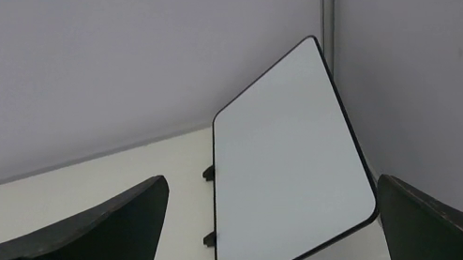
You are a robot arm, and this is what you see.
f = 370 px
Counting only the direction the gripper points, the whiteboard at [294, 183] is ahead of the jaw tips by 221 millimeters.
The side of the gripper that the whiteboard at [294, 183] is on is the right.
